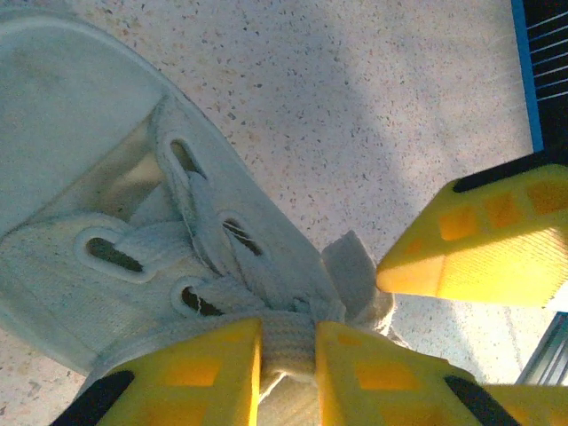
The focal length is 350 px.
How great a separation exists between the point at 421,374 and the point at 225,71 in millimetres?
171

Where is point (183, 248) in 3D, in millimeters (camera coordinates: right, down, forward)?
(-30, 11, 104)

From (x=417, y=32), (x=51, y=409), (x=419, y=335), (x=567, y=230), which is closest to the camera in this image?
(x=567, y=230)

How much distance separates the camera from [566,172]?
9.0 cm

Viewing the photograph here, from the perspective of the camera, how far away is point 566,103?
0.519 meters

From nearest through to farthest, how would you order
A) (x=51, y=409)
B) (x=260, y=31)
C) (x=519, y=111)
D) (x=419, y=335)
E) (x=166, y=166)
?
(x=166, y=166)
(x=51, y=409)
(x=260, y=31)
(x=419, y=335)
(x=519, y=111)

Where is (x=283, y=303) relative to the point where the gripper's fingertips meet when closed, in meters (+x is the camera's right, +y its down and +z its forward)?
(-0.001, -0.005, 0.018)

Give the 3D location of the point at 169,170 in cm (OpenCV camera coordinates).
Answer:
(-3.5, -1.3, 10.7)

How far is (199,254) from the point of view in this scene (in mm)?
105

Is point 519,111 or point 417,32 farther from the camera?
point 519,111

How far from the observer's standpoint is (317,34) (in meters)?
0.231

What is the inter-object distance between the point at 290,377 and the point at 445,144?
305 millimetres

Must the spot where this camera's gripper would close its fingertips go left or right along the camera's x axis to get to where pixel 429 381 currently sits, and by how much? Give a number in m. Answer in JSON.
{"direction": "right", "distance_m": 0.025}

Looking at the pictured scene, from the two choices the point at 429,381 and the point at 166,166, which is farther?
the point at 166,166

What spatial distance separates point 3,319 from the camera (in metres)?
0.100

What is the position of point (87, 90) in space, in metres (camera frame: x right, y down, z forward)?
(-0.056, -0.035, 0.098)

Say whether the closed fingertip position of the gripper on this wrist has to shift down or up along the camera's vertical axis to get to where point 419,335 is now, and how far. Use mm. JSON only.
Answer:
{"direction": "down", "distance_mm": 68}

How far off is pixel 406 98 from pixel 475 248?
0.233 meters

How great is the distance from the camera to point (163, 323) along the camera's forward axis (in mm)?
105

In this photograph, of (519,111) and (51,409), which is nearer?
(51,409)

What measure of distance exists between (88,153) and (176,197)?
27 mm

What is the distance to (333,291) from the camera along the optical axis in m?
0.123

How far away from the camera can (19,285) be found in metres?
0.093

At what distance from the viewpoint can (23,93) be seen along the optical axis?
0.290 feet

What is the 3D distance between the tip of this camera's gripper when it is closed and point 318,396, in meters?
0.021

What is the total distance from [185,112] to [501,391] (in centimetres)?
12.0

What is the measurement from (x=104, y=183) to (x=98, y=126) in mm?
16
